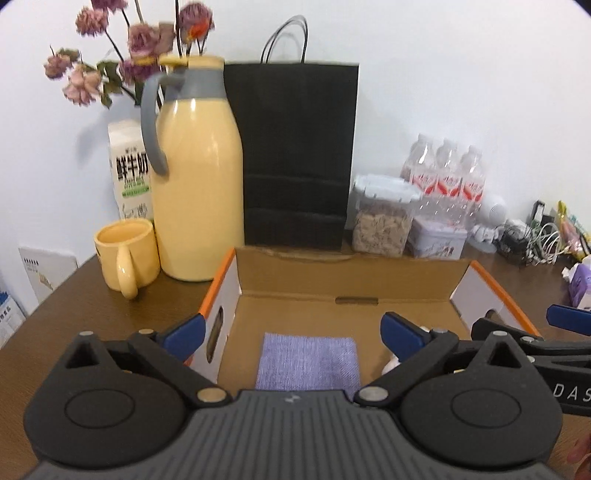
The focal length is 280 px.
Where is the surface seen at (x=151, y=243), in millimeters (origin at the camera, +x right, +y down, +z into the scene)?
(-205, -4, 360)

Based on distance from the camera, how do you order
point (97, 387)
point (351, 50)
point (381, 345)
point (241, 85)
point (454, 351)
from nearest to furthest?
point (97, 387)
point (454, 351)
point (381, 345)
point (241, 85)
point (351, 50)

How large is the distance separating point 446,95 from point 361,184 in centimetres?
30.7

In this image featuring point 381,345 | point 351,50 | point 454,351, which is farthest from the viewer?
point 351,50

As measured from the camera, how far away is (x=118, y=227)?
1.219ft

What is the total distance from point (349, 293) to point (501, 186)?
0.527 m

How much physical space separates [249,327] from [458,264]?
0.950ft

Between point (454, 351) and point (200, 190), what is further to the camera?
point (200, 190)

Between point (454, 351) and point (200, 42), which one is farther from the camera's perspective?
point (200, 42)

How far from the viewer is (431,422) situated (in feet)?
0.151

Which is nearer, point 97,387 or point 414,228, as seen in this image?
point 97,387

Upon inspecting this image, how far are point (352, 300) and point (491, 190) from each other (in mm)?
496

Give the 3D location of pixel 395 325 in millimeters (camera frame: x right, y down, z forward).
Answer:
(49, 38, 123)

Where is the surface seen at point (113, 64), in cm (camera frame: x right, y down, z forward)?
(-34.0, -34.5, 35.1)

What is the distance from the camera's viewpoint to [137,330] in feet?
0.925

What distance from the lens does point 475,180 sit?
0.495 m

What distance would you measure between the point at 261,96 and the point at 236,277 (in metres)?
0.299

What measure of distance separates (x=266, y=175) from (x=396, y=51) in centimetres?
38.2

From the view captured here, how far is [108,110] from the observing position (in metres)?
0.512

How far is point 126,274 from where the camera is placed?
0.295 m

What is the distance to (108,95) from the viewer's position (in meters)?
0.348

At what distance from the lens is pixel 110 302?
317mm

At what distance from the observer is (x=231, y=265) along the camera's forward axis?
1.035 feet
